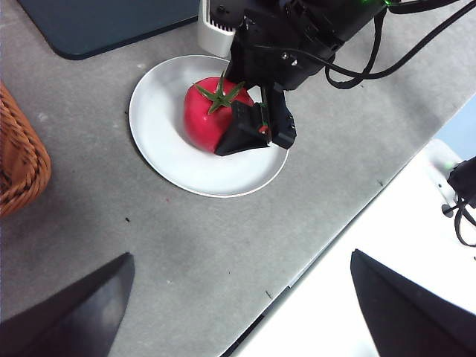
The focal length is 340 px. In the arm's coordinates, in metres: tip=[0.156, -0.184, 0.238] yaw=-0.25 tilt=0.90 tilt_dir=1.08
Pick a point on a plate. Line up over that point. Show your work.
Plate: at (164, 156)
Where the gripper would land: (178, 325)
Offset right in the picture ~ -0.030 m
Offset up in the picture ~ 0.162 m
Picture right, in the arm's axes = (cos(yaw), sin(yaw)) = (cos(-0.25), sin(-0.25)) = (0.969, -0.247)
Picture up, in the arm's axes = (-sin(yaw), cos(yaw)) = (0.247, 0.969)
Move = offset right * picture right + offset up * picture up = -0.030 * (0.969, -0.247) + 0.162 * (0.247, 0.969) = (0.011, 0.164) m
New position = tip + move = (0.156, -0.184) + (0.011, 0.164) = (0.167, -0.020) m
Distance to move = sqrt(0.011**2 + 0.164**2) = 0.164 m
Lined up already (within 0.02 m)? 0.164 >= 0.02, so no
